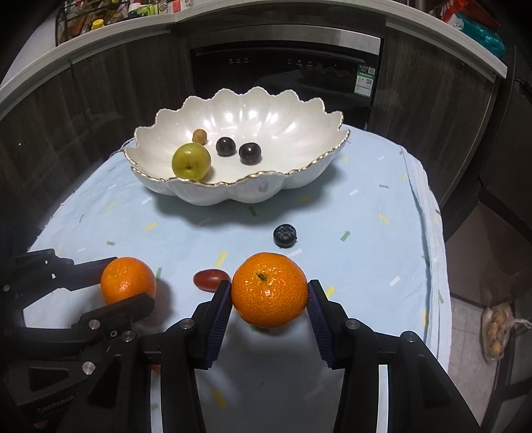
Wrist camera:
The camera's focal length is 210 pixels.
[request] Check whether the width of the blueberry located at <284, 235> is under 9 millimetres.
[reply] no
